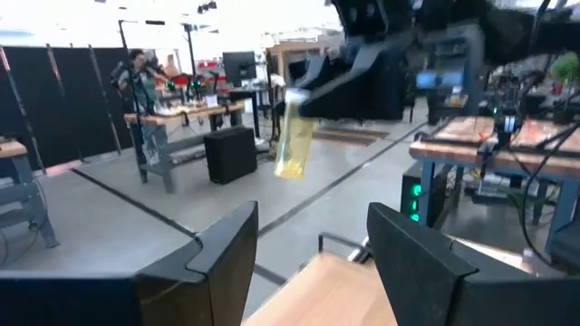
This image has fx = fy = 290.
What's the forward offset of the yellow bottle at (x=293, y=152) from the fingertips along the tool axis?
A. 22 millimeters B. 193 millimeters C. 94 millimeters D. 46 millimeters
C.
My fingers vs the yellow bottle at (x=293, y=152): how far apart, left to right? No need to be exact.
Left 10 millimeters.
